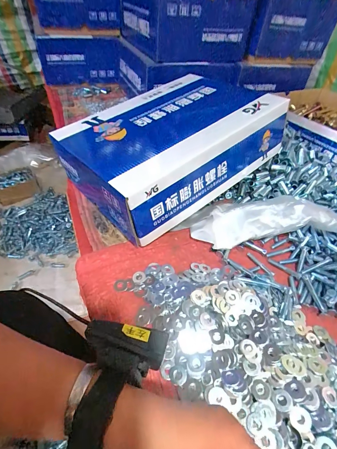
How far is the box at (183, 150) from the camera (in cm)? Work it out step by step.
Endpoints: (78, 190), (289, 100)
True size ≈ 49.2 cm
Apparent size = √((289 - 78)² + (190 - 100)²) = 229 px
Focal length ≈ 260 px
Depth = focal length · true size / apparent size = 260 · 49.2 / 229 = 55.9 cm
